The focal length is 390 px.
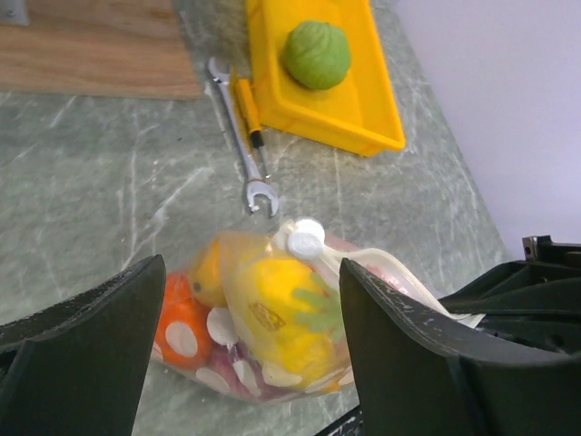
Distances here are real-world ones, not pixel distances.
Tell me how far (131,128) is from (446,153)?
25.45 inches

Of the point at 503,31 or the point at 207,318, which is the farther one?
the point at 503,31

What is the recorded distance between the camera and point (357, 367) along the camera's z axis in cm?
12.2

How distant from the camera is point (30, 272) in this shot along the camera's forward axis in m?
0.303

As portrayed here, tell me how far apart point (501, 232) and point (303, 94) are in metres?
0.541

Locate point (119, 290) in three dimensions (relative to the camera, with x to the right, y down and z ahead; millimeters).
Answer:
(-46, 19, 103)

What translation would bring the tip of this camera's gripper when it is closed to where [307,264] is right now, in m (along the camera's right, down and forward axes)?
(0.023, 0.006, 0.058)

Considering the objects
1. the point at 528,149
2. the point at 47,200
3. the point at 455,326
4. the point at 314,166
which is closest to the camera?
the point at 455,326

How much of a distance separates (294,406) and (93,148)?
1.084 ft

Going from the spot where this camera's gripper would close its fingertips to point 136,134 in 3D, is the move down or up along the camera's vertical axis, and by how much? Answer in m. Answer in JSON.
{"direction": "up", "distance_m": 0.106}

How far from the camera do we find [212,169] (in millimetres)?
450

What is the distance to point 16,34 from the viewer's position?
352 millimetres

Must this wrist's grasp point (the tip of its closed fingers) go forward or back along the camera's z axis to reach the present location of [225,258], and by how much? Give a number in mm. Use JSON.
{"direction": "forward", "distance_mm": 100}

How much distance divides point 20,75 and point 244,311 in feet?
1.013

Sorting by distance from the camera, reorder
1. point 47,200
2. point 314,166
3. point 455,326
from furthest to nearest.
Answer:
1. point 314,166
2. point 47,200
3. point 455,326

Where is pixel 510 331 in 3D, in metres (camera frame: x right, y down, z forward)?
(0.144, 0.074, 0.264)

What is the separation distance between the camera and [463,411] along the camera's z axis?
5.9cm

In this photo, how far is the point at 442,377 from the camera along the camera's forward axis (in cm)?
6.5

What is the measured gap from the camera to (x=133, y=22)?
44.2 centimetres

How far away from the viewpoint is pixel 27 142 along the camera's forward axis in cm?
33.7

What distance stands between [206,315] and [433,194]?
1.883 feet

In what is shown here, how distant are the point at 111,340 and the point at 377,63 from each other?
0.669 meters

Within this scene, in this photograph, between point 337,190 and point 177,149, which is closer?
point 177,149

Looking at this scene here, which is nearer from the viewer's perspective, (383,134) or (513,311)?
(513,311)

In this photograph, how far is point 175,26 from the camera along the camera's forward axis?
479 mm

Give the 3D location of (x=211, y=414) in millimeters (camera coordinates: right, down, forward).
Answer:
(-73, 179, 350)

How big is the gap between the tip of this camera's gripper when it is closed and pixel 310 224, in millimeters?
56
